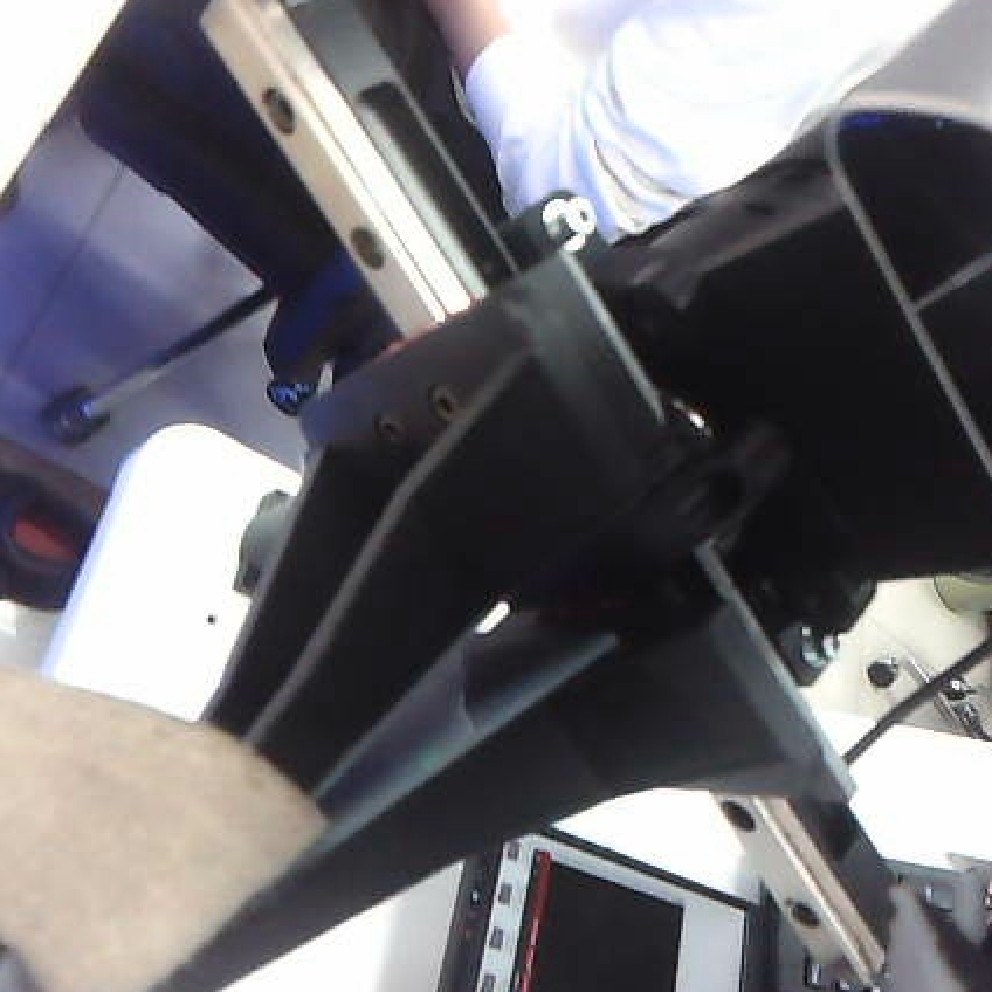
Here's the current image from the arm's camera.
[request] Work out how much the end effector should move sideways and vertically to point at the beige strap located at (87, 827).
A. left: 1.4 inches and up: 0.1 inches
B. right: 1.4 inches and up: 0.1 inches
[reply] A
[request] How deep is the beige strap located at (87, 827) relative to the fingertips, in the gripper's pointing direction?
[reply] 0.2 inches.
